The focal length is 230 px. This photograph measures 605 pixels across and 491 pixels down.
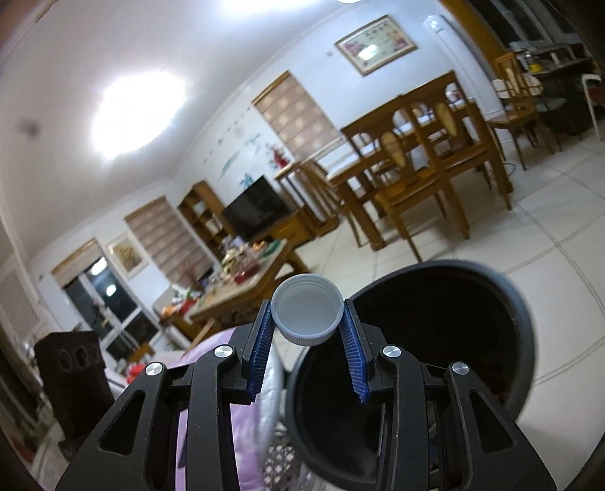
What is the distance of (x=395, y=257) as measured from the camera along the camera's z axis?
176.8 centimetres

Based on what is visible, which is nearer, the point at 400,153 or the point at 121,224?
the point at 400,153

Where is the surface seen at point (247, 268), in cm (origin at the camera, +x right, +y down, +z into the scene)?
(-53.8, 14.5, 220.4)

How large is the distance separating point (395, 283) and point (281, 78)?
3.819 meters

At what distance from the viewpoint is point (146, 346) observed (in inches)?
96.22

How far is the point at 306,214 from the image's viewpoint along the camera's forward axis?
3.552 meters

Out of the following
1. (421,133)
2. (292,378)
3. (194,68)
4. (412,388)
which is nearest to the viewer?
(412,388)

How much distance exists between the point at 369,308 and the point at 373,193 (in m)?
1.903

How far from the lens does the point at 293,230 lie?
3.556 m

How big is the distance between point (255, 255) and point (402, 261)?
138.0cm

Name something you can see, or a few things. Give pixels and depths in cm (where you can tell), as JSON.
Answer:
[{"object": "black trash bin", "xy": [525, 324]}, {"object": "TV", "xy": [257, 211], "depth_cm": 382.7}, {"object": "white bottle cap", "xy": [307, 316], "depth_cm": 12.2}, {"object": "coffee table", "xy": [252, 287], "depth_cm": 191.3}]

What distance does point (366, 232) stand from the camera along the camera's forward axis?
2030 mm

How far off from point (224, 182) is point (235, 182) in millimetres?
247

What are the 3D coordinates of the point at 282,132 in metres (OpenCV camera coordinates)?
(-0.332, -1.939, 3.403)

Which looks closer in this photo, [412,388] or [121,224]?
[412,388]

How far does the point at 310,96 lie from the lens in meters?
2.959

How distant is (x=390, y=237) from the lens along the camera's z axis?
6.883 feet

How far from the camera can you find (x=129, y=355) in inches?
102.91
